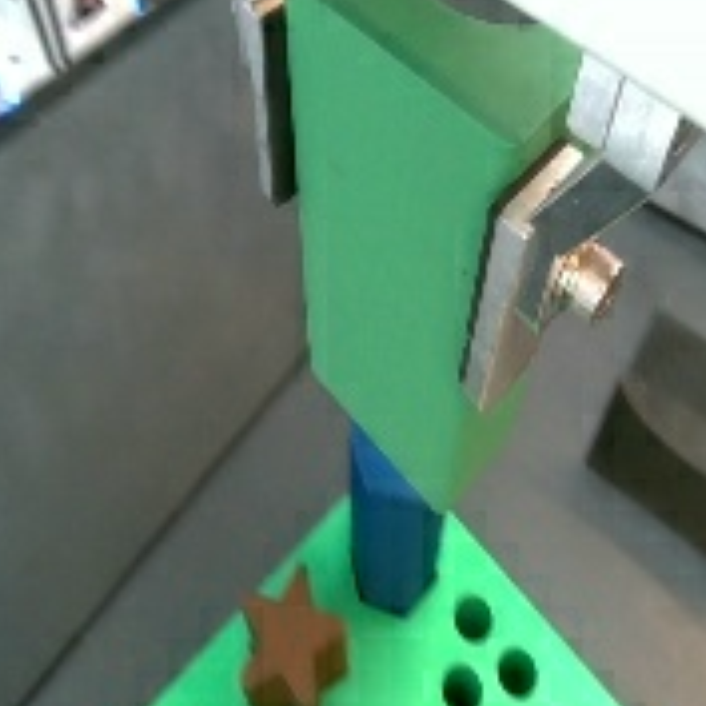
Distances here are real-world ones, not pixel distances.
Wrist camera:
A straight line from the spot at pixel (161,153) to the spot at pixel (564,428) would be 13 in long.
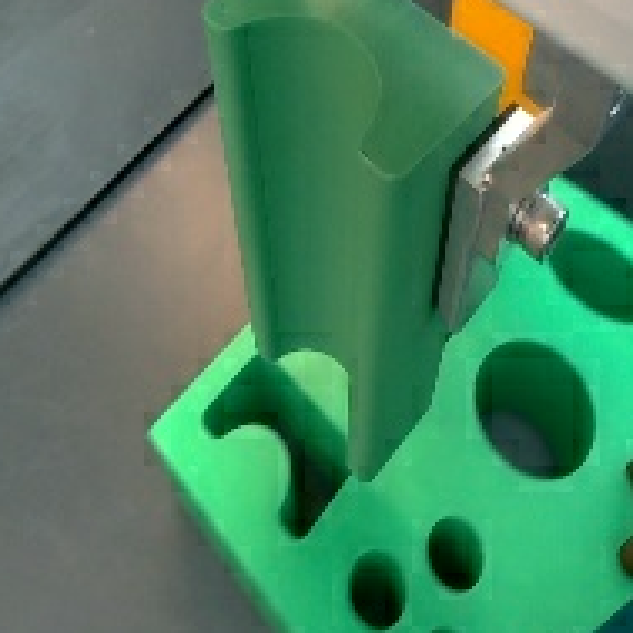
A straight line from the spot at pixel (430,581) to the spot at pixel (627,162) would be 10 in long.
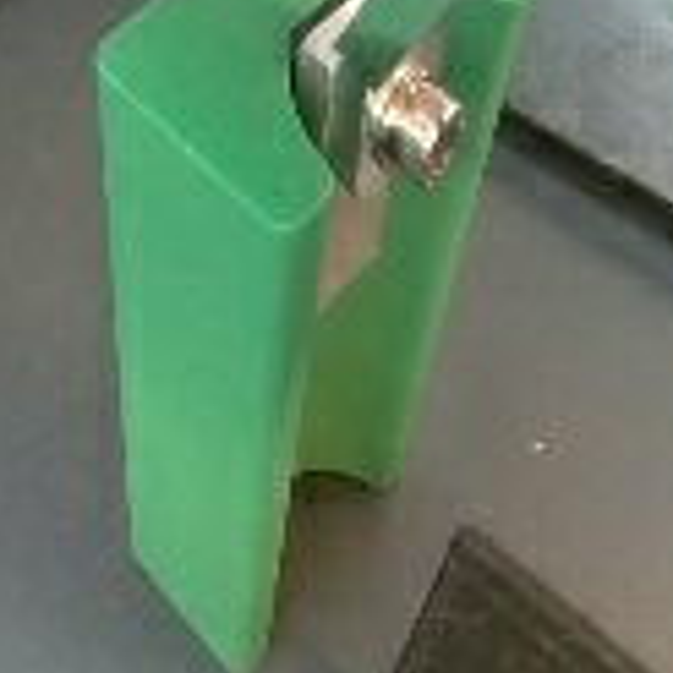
A straight line from the spot at pixel (489,424) to the spot at pixel (13,232) would be 5 in long.
